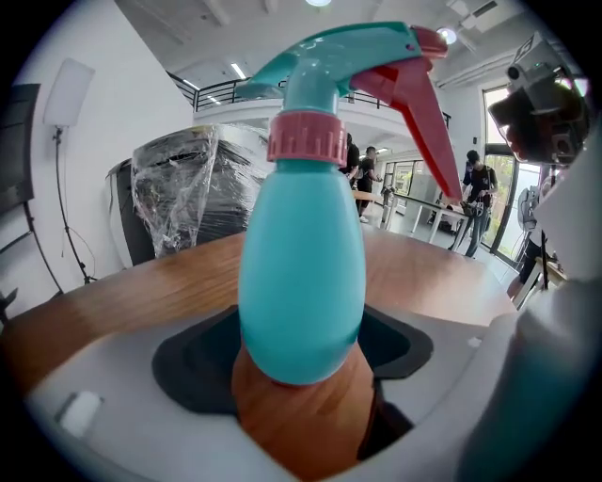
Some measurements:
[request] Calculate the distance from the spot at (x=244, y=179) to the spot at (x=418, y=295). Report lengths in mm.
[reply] 499
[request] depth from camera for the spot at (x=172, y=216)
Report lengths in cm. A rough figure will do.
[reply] 33
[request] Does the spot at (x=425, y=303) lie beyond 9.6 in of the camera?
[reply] no
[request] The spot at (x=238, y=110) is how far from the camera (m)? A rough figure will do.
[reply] 2.60
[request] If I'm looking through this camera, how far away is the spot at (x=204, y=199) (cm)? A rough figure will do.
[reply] 28
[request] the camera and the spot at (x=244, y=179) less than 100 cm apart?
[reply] yes
